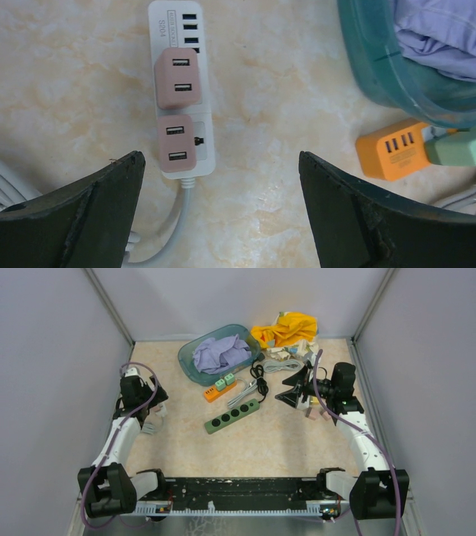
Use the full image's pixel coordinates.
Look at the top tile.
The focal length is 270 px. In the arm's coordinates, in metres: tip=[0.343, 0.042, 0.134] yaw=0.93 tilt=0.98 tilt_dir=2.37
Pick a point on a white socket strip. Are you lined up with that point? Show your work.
White socket strip: at (172, 19)
Where the gripper would land, going straight down: (201, 155)
Gap right in the image ≈ -0.028 m
Gap up in the image ≈ 0.121 m
Image right, in the arm's axes = (cos(yaw), sin(yaw)) = (cos(0.93), sin(0.93)) = (0.598, 0.802)
Image up, in the arm's axes = (-sin(yaw), cos(yaw)) = (-0.802, 0.598)
Move = gap right × image right + gap up × image up = -0.028 × (0.598, 0.802) + 0.121 × (-0.802, 0.598) = (-0.114, 0.050) m
Goal = tip + move = (0.343, 0.042) + (-0.114, 0.050) = (0.229, 0.092) m
Length of the move = √((-0.114)² + 0.050²) = 0.124 m
Lined up (within 0.02 m)? 0.124 ≥ 0.02, so no
